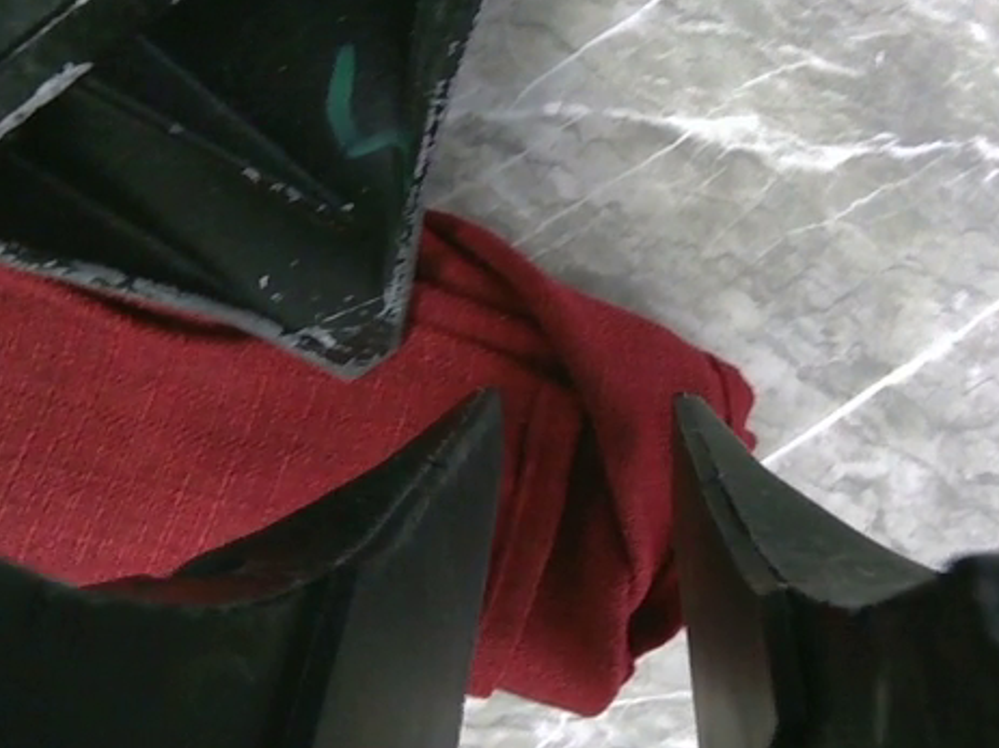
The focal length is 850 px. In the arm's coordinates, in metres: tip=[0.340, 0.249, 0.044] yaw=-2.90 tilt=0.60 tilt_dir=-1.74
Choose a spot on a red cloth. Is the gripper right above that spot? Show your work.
Red cloth: at (93, 438)
Going straight down, the gripper lands at: (567, 389)
Gap right in the image ≈ -0.082 m
Gap up in the image ≈ -0.001 m
Image right, in the arm's axes = (cos(yaw), sin(yaw)) = (cos(-2.90), sin(-2.90)) = (-0.971, -0.239)
Image up, in the arm's axes = (-sin(yaw), cos(yaw)) = (0.239, -0.971)
Move = gap right × image right + gap up × image up = -0.082 × (-0.971, -0.239) + (-0.001) × (0.239, -0.971) = (0.079, 0.021) m
Goal = tip + move = (0.340, 0.249) + (0.079, 0.021) = (0.419, 0.270) m
Length of the move = √(0.079² + 0.021²) = 0.082 m
Lined up (within 0.02 m)? 0.082 ≥ 0.02, so no
